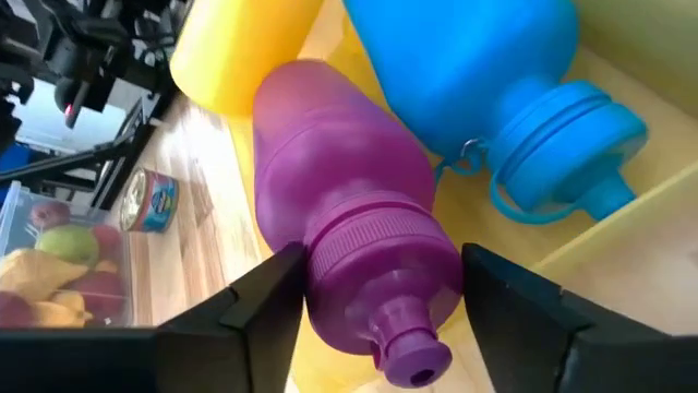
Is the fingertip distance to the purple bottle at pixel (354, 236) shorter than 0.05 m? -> Yes
